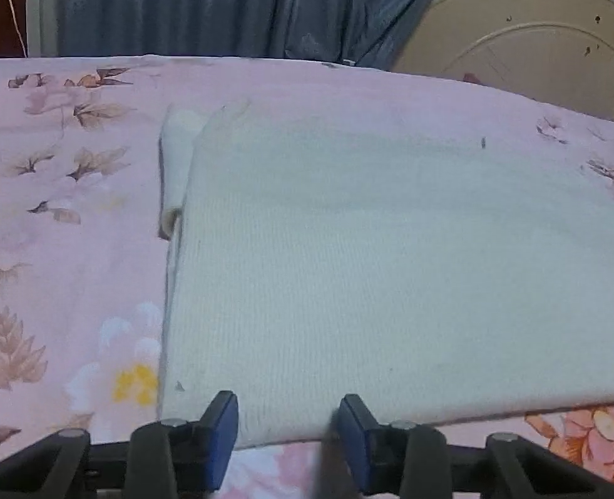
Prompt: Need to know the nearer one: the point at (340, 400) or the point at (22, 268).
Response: the point at (340, 400)

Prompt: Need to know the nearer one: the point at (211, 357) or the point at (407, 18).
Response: the point at (211, 357)

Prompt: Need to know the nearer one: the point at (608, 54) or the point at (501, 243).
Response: the point at (501, 243)

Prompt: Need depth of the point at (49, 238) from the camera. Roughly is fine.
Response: approximately 208 millimetres

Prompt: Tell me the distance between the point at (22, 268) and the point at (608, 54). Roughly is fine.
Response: approximately 2250 millimetres

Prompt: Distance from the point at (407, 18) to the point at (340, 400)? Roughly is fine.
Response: approximately 1612 millimetres

